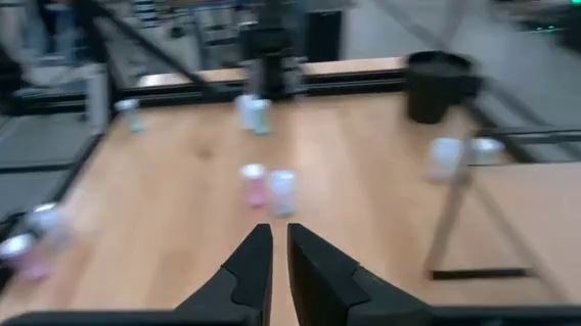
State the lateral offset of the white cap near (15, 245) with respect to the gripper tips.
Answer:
Left by 29cm
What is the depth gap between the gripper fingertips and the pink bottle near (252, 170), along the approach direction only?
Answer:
33cm
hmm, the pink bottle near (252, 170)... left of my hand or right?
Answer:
Left
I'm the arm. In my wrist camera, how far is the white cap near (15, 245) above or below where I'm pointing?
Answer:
Down by 15cm
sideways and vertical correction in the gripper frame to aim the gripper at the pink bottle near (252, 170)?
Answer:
Left by 1cm and down by 9cm
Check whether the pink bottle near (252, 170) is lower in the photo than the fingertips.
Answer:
No
